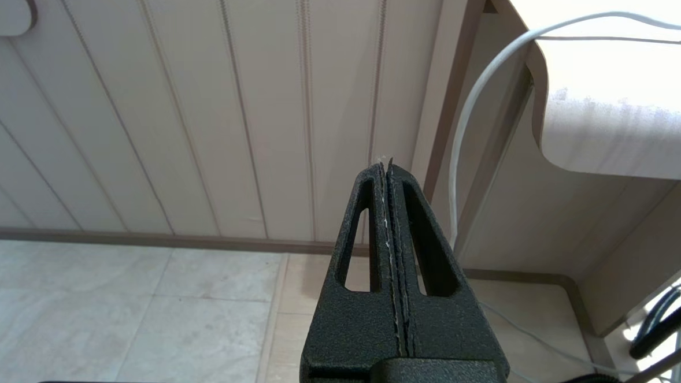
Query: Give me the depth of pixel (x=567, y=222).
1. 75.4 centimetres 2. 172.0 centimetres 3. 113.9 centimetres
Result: 1.
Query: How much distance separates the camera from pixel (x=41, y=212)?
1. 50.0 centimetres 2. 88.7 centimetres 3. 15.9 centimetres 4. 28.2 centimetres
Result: 2.
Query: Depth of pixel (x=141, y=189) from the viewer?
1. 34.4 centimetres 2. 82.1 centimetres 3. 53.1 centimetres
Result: 2.
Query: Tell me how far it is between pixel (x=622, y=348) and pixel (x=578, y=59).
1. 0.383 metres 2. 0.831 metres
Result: 2.
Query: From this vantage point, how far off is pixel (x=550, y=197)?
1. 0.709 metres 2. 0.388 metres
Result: 1.
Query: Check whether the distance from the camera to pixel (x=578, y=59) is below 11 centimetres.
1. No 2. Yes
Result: 1.
